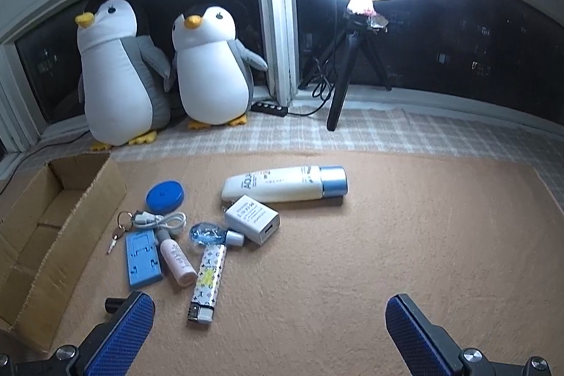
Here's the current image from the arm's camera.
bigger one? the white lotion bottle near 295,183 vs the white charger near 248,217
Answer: white lotion bottle
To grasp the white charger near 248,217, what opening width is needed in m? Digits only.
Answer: 0.037
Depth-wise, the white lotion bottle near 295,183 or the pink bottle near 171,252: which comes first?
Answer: pink bottle
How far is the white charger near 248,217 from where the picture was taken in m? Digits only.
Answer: 0.278
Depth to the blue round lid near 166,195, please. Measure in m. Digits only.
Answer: 0.328
